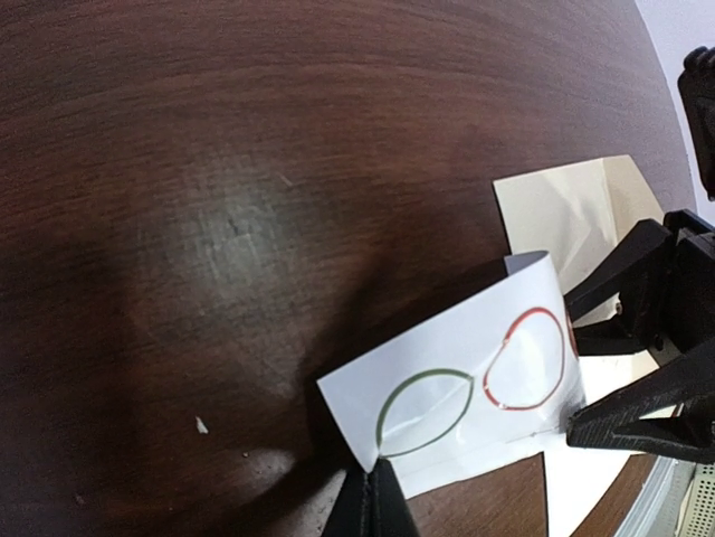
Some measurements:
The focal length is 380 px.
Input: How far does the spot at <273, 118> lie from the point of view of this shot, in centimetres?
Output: 9.2cm
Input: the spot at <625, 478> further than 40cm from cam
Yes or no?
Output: no
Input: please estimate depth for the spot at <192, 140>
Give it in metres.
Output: 0.081m
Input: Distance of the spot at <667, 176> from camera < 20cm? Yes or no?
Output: no
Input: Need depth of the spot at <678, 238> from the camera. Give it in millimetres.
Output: 130mm
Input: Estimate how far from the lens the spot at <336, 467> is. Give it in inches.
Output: 3.9in
